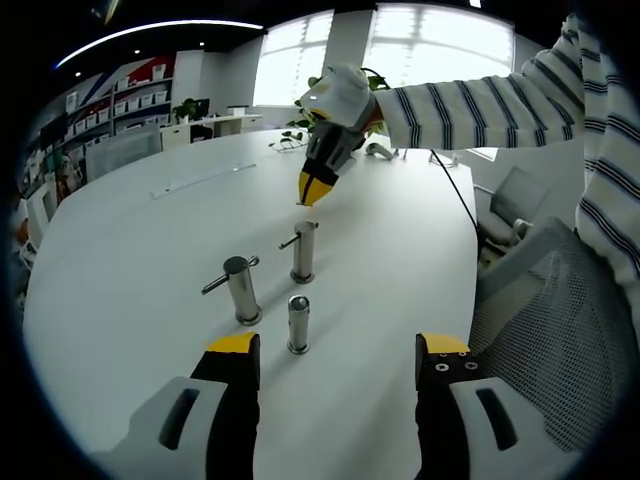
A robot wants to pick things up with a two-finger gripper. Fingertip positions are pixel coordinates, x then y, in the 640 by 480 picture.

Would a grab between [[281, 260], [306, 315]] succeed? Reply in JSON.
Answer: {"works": false, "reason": "misses"}

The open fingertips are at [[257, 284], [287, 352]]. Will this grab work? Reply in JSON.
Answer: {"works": false, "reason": "finger_hits_object"}

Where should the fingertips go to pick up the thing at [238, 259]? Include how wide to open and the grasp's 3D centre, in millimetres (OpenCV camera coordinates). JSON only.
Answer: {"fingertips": [[217, 275], [265, 315]], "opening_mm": 62, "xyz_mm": [-76, 41, 156]}

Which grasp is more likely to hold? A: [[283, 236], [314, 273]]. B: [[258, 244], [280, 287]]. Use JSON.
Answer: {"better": "A", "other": "blocked"}

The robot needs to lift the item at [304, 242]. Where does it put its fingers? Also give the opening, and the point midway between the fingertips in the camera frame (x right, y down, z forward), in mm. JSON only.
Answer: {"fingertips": [[269, 256], [331, 245]], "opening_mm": 66, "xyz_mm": [-32, 7, 211]}

